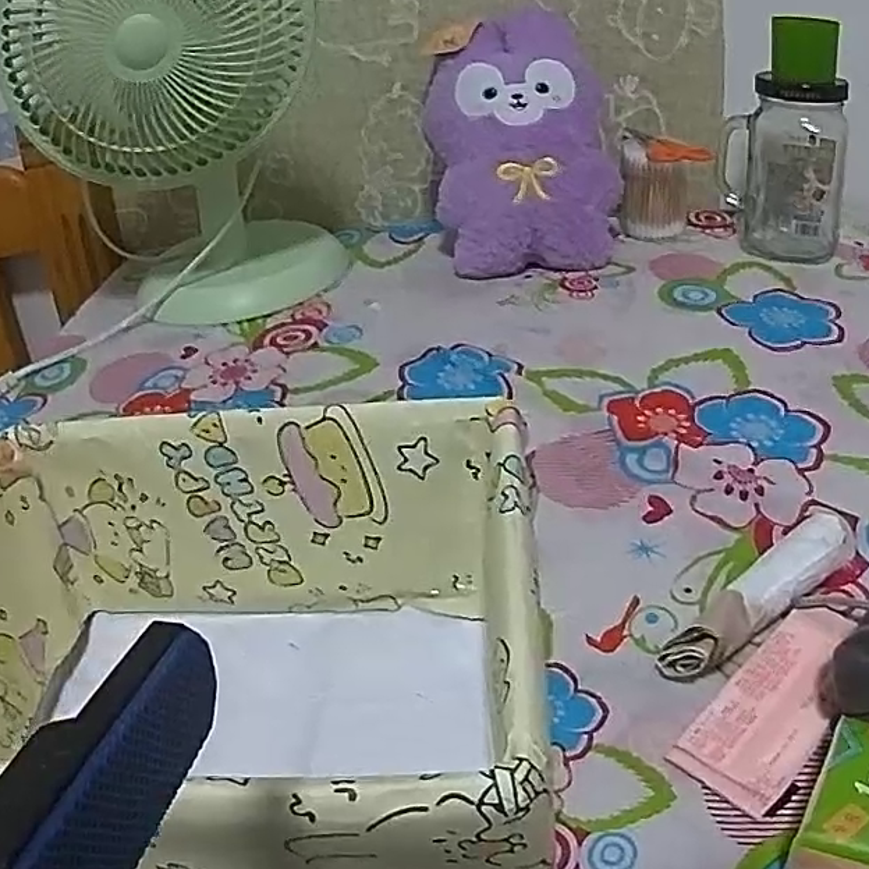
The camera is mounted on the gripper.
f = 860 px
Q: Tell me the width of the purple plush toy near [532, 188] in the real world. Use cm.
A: about 12 cm
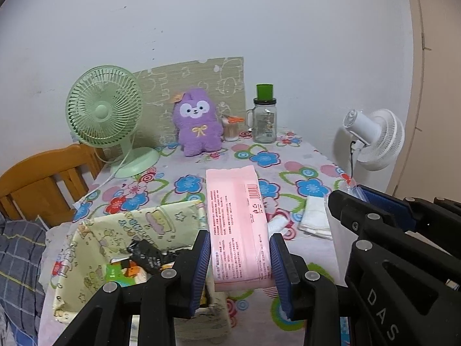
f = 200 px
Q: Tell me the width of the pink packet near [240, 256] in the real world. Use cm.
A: about 4 cm
